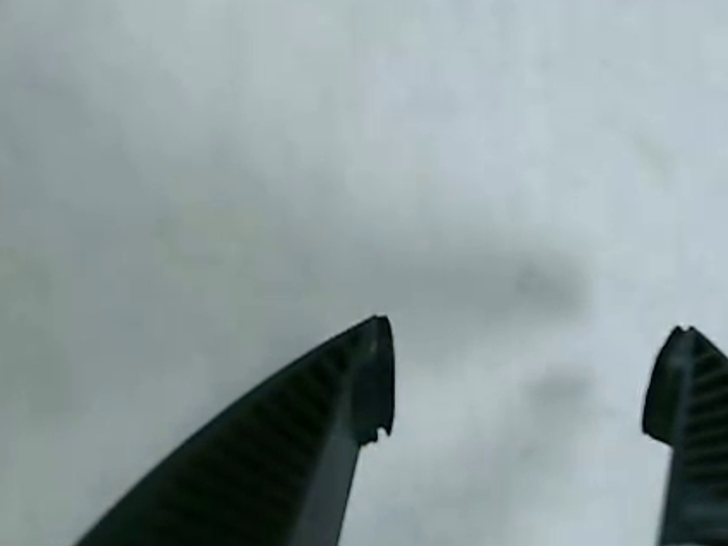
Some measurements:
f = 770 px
Judge whether the spot at (625, 270) lies more than 10 cm away from the camera. Write 1 for yes and 0 for no. -> 1
Guess how far the spot at (60, 521) is from the lens. -> ~14.9 cm
Camera distance of the spot at (605, 16)? -> ~13.0 cm
Estimate the camera's range to the spot at (418, 95). -> ~13.4 cm
Distance from the spot at (605, 16) to the spot at (60, 521)? -> ~13.3 cm
What is the distance between the camera and the spot at (643, 79)? -> ~13.2 cm
